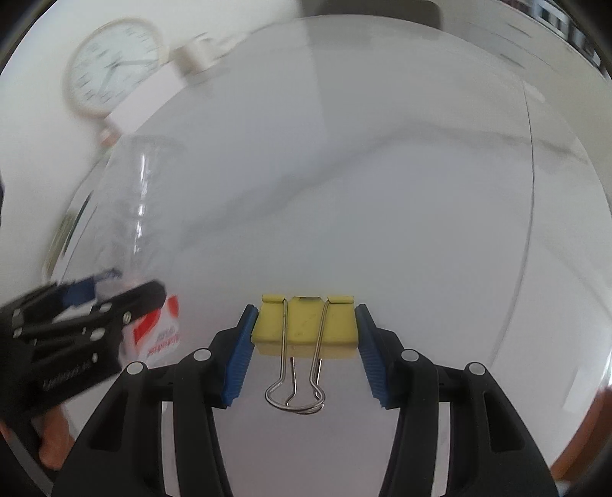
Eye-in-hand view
How far does the yellow binder clip near (x=305, y=326) lie from the point of view of this shot in inches? Roughly is fine. Return JSON. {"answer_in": 4}
From the camera, how far is the point at (x=257, y=137) in inches? Roughly is fine. Return JSON. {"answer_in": 9}
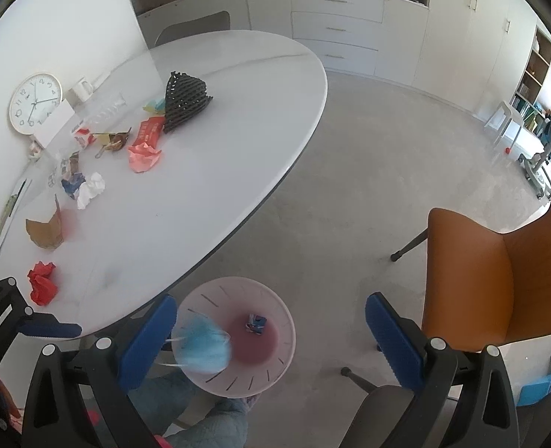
How far does the white wad near (x=90, y=188) lie from the point of view of this shot in inches? Roughly is fine. Return JSON. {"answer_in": 11}
From the camera, how far is the point at (x=318, y=39) in inches? Roughly is fine. Return JSON. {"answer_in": 60}
